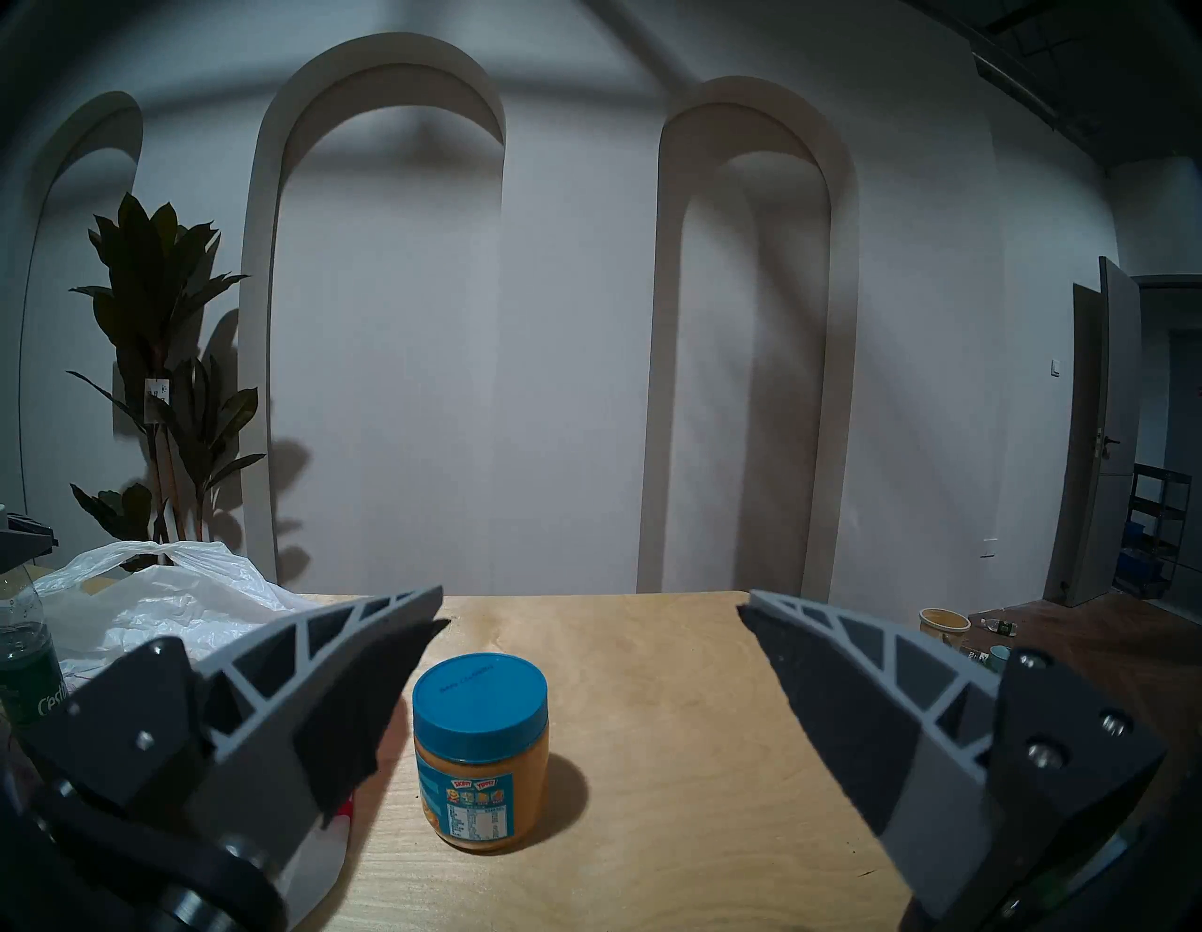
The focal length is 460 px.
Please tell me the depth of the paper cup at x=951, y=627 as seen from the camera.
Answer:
1583 mm
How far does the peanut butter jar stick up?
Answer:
90 mm
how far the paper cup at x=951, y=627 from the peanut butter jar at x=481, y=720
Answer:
2053 mm
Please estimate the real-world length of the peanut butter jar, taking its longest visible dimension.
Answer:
109 mm
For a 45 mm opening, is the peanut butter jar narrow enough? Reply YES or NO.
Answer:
NO
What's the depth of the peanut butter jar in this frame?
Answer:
220 mm
